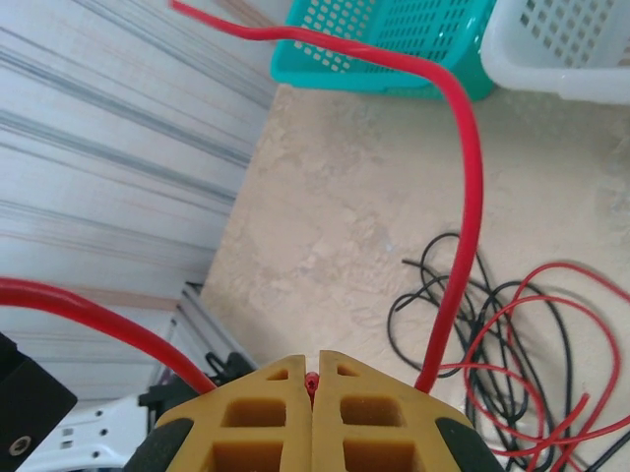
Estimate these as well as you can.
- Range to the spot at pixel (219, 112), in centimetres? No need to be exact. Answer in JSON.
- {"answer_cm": 67}
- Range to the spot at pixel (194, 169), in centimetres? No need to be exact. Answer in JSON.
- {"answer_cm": 67}
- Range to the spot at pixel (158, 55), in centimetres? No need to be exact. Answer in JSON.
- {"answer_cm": 58}
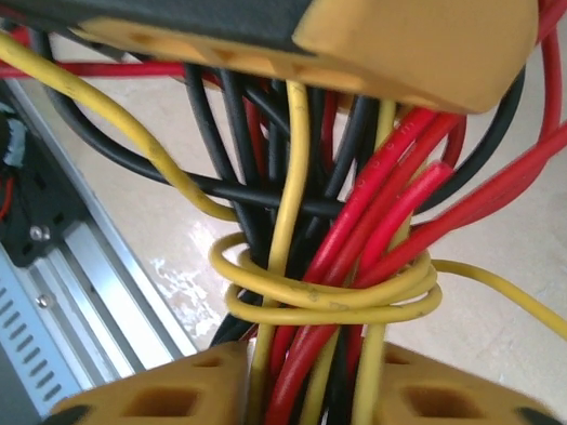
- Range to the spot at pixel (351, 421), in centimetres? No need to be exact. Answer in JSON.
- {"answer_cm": 7}
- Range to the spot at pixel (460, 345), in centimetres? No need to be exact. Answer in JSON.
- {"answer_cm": 24}
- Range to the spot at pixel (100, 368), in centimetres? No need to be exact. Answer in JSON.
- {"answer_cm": 31}
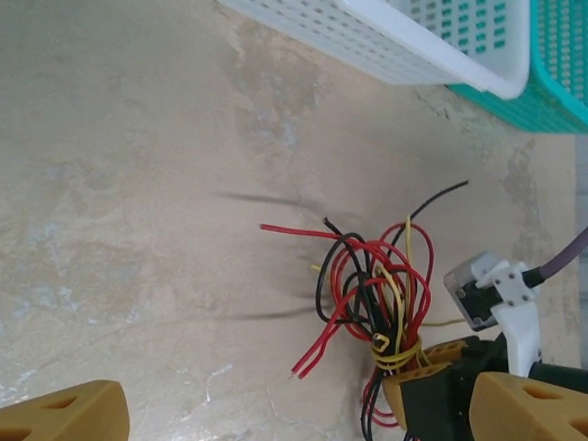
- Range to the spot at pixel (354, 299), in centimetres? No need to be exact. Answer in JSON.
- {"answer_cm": 33}
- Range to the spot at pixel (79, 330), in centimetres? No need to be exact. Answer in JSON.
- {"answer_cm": 22}
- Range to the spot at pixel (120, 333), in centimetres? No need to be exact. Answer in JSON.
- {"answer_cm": 24}
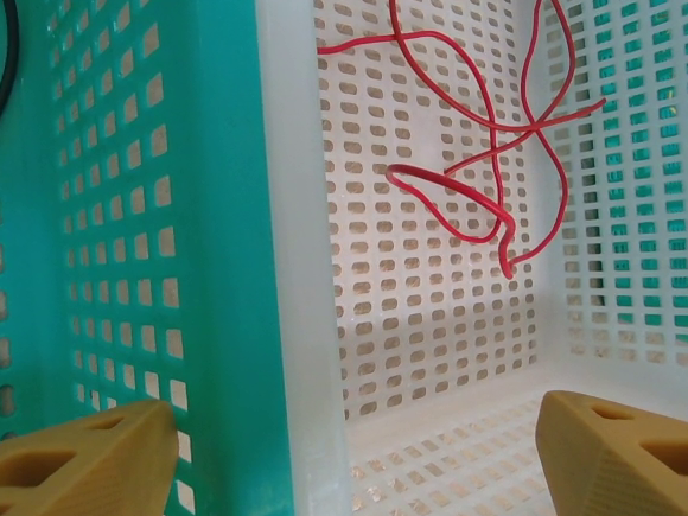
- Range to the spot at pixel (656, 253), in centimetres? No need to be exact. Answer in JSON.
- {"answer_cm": 25}
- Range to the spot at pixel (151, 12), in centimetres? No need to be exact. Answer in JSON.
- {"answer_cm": 9}
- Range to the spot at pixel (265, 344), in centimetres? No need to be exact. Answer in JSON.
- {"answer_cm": 9}
